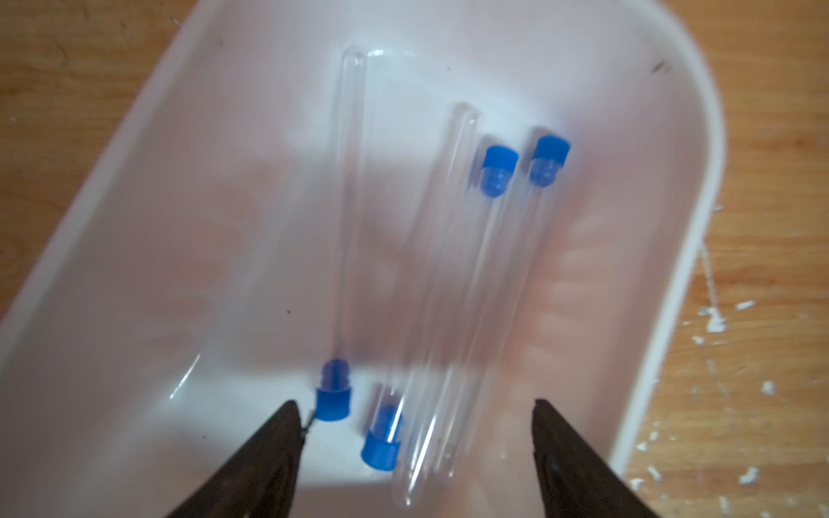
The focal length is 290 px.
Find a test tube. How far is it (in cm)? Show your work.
Location: (335, 385)
Opposite edges: (331, 420), (358, 48)
Span in the image = √((358 − 331)² + (420 − 48)²) = 373 px
True span ≈ 16.9 cm
Distance = focal length × true span / span in the image = 290 × 16.9 / 373 = 13.1 cm
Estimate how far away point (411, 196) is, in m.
0.15
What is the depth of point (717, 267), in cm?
16.4
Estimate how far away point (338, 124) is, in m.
0.15
